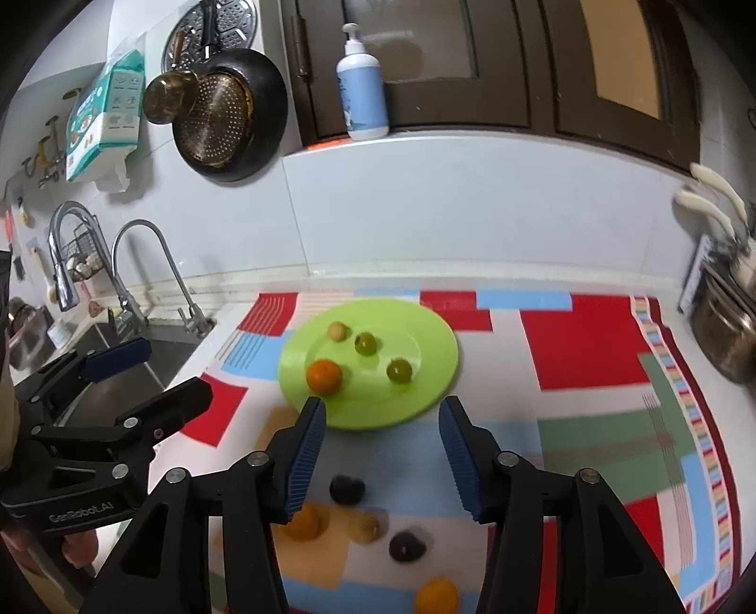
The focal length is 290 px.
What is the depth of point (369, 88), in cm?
28.8
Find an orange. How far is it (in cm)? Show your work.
Position in the image: (324, 376)
Opposite edges: (305, 377), (342, 377)
Apparent size = 342 - 305 = 37 px
Physical size ~ 4.0 cm
Depth = focal length * physical size / apparent size = 290 * 4.0 / 37 = 31.4 cm
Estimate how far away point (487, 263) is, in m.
0.412
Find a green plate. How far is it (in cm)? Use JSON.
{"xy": [408, 331], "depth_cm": 38.4}
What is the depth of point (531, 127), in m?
0.320
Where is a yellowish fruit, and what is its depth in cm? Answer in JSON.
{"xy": [303, 527], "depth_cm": 18.4}
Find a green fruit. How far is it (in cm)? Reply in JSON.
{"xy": [400, 370], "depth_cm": 30.9}
